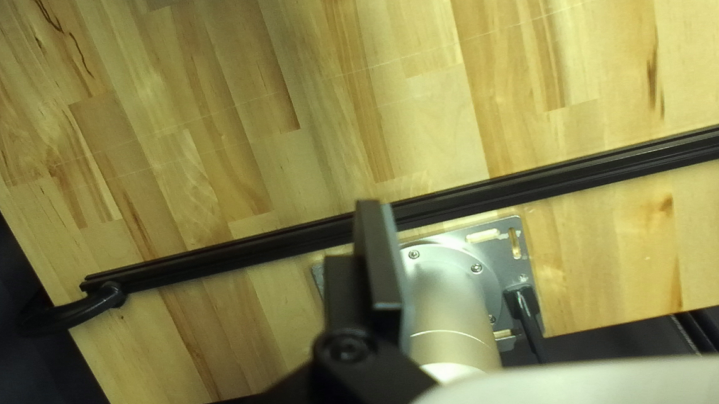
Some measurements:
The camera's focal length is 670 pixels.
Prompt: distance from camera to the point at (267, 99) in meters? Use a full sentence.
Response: The estimated depth of the point at (267, 99) from the camera is 0.536 meters.

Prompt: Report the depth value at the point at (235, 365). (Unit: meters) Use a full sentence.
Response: Measured from the camera, the point at (235, 365) is 0.648 meters away.

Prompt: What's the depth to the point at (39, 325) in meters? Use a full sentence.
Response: The estimated depth of the point at (39, 325) from the camera is 0.596 meters.

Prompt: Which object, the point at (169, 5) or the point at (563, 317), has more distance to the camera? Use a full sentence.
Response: From the camera's viewpoint, the farther of the point at (169, 5) and the point at (563, 317) is the point at (563, 317).

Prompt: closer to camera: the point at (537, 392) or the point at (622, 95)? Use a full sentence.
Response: From the camera's viewpoint, the closer of the point at (537, 392) and the point at (622, 95) is the point at (537, 392).

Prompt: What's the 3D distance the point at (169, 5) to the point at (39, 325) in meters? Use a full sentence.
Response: The straight-line distance between the point at (169, 5) and the point at (39, 325) is 0.320 meters.

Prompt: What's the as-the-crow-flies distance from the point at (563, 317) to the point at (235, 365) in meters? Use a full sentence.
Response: Between the point at (563, 317) and the point at (235, 365), the distance is 0.315 meters.

